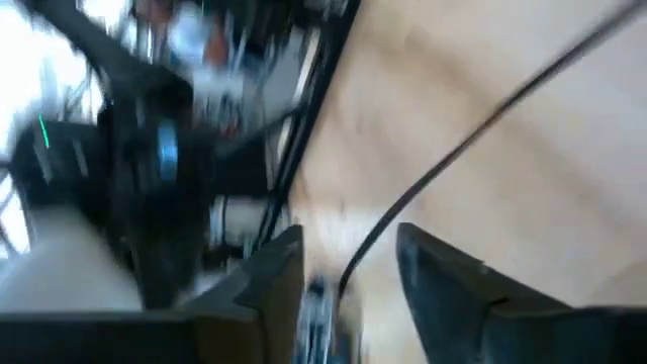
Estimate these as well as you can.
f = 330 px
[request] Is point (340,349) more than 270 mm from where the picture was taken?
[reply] yep
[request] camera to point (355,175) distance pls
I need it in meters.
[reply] 0.441 m
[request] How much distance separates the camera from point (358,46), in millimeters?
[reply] 473 mm
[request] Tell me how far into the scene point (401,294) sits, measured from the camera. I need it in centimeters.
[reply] 32.2 cm
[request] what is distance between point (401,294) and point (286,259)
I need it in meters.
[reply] 0.279 m
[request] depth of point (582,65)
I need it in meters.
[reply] 0.190 m
